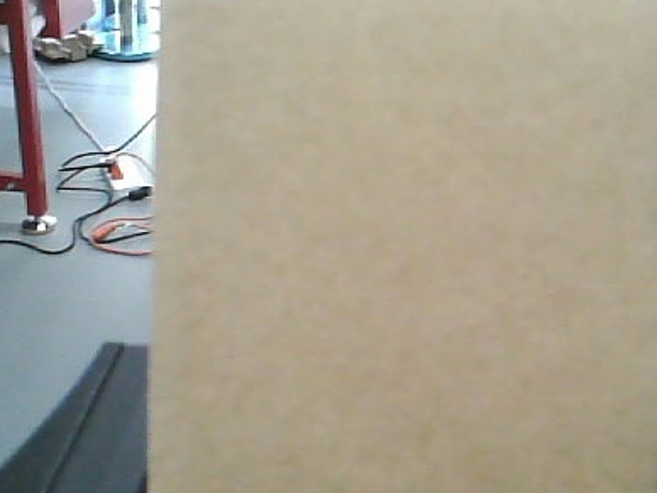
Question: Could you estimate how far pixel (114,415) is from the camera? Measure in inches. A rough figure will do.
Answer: 4 inches

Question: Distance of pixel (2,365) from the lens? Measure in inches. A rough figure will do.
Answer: 57 inches

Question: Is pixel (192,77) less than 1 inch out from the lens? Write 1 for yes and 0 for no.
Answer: 0

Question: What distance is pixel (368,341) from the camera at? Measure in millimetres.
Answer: 75 millimetres

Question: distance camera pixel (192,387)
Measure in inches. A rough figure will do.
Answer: 3 inches

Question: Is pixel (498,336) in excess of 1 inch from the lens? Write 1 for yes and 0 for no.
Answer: 1

